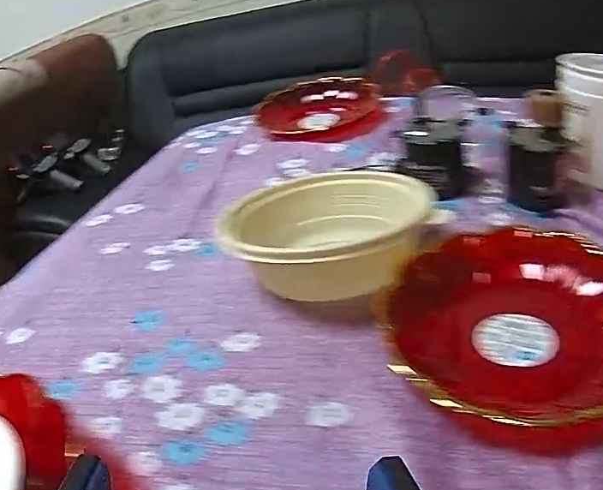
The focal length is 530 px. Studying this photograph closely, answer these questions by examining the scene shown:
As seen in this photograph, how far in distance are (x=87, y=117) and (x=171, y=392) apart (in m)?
1.584

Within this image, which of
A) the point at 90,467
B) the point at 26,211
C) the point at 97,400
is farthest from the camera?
the point at 26,211

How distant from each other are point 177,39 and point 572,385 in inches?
64.57

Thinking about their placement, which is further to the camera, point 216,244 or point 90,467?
point 216,244

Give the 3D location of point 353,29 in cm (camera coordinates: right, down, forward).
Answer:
(15.9, -62.0, 141.8)

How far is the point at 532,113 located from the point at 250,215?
0.778ft

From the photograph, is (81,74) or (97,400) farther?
(81,74)

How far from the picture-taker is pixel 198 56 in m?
1.559

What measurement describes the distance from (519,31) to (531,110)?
113.0 cm

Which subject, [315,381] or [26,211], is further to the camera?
[26,211]

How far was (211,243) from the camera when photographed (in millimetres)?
445

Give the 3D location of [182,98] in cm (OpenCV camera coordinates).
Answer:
(-36.2, -47.4, 159.7)

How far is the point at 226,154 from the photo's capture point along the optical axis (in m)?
0.637

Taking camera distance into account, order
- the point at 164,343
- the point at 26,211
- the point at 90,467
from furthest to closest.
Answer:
the point at 26,211
the point at 164,343
the point at 90,467

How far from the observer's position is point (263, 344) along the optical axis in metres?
0.319

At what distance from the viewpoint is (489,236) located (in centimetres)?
32.8

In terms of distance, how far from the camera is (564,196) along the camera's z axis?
0.391 meters

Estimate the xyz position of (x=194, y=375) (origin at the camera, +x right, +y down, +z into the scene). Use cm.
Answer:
(-6.4, 7.8, 30.4)

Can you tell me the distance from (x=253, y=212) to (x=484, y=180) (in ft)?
0.702

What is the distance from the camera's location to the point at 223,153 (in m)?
0.638

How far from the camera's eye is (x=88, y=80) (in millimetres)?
1663

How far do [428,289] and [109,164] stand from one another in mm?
1377

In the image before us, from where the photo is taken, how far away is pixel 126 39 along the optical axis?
5.936 feet
